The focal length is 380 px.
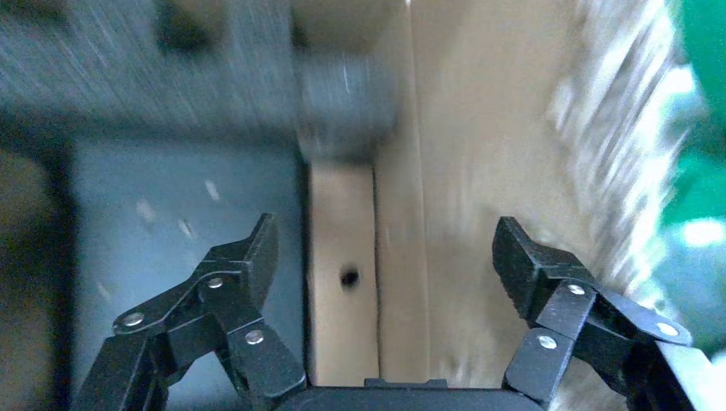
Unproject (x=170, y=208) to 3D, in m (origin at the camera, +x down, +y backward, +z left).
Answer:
(0.002, -0.290, 0.149)

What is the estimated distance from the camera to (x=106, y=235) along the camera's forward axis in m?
0.278

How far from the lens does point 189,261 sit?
28.9 cm

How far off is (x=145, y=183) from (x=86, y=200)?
4.2 cm

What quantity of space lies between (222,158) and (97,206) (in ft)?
0.314

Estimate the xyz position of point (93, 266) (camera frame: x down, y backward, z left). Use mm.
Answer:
(45, -274, 198)

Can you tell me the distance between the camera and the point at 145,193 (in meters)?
0.286

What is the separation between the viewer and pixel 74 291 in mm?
269

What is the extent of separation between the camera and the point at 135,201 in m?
0.284

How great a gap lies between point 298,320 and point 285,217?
0.277 feet

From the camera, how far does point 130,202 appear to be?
0.283m

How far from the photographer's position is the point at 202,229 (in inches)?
11.56

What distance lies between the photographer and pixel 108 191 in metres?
0.280

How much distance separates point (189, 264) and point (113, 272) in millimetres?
53

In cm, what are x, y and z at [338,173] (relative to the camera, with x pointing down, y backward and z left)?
(-2.6, -31.0, 2.0)

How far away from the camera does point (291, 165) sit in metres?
0.312
